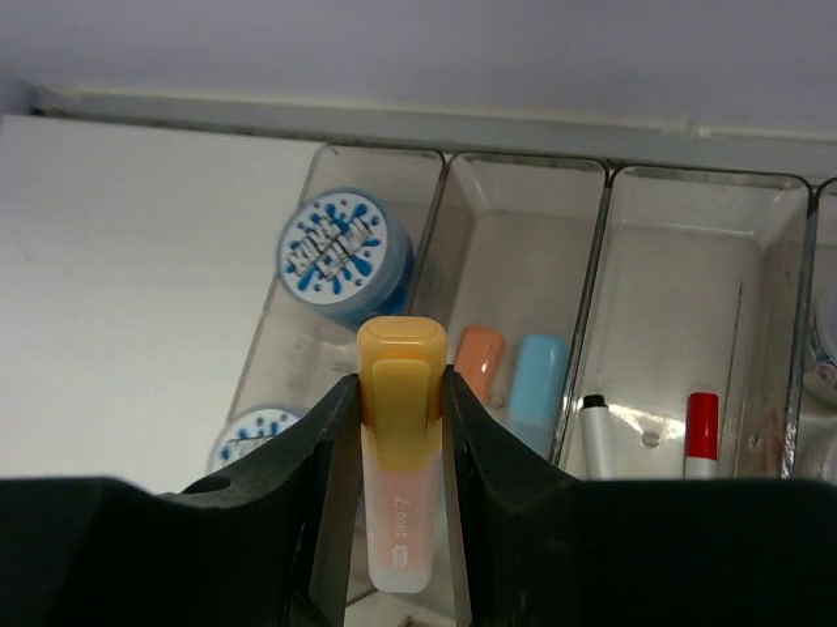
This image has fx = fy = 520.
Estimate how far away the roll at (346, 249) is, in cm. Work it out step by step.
True size ≈ 5.8 cm
Endpoints: (304, 300), (384, 205)
Apparent size = √((384 − 304)² + (300 − 205)²) = 124 px
Distance from the camera = focal length × true size ÷ apparent size = 520 × 5.8 ÷ 124 = 24.3 cm
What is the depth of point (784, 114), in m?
0.263
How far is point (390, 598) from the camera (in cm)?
25.9
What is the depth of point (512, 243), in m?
0.291
